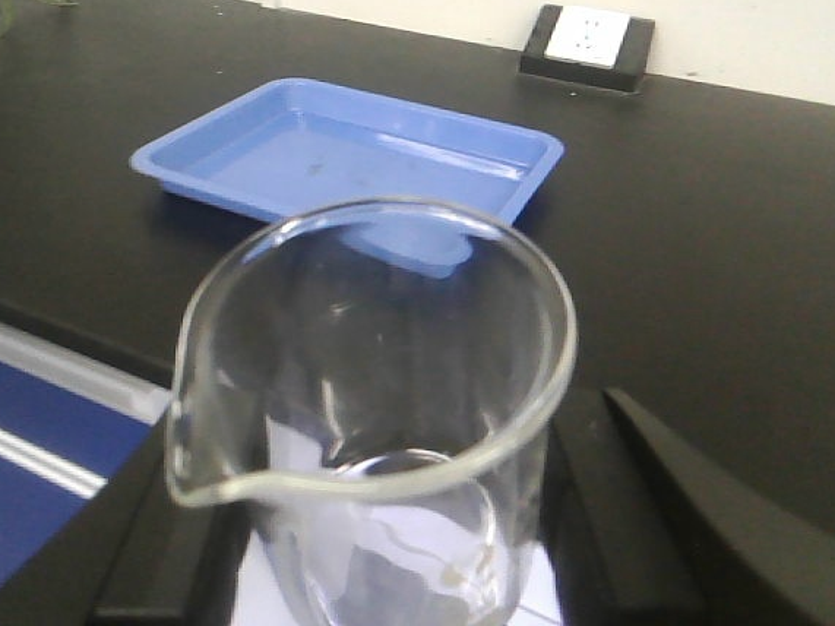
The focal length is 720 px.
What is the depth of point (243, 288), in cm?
11.3
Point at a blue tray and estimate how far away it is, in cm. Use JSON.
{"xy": [296, 146], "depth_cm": 72.5}
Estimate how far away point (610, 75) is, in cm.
89.4
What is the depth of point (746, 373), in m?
0.472
